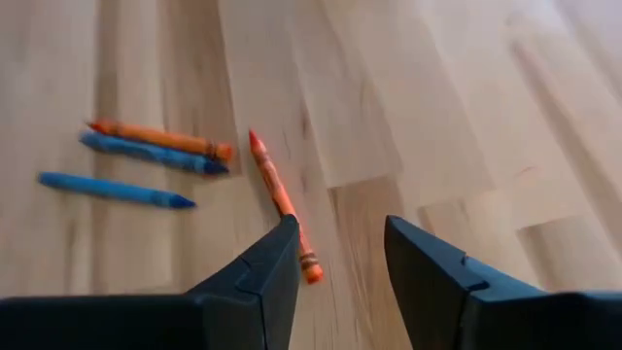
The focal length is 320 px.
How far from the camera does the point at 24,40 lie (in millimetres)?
221

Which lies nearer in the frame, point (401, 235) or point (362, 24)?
point (401, 235)

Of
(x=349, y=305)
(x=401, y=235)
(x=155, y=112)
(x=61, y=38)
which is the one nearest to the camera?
(x=401, y=235)

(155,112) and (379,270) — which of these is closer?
(379,270)

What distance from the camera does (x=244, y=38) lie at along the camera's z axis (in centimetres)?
21.2

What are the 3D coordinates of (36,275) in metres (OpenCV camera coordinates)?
(-0.149, 0.053, 0.166)

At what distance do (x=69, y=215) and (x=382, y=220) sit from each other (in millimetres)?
174

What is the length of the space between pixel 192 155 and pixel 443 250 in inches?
5.79

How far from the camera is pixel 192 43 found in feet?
0.700

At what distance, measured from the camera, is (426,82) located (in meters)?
0.194

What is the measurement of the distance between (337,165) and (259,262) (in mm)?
113

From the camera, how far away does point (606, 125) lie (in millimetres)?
178

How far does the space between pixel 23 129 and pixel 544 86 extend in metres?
0.323

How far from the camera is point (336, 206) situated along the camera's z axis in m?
0.170

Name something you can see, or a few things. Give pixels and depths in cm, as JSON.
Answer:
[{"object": "orange crayon", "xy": [280, 198], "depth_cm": 17.1}]

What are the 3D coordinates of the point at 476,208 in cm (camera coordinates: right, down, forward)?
(8.4, 1.8, 16.6)

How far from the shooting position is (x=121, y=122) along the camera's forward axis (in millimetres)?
194

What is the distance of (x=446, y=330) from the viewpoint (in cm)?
6.6
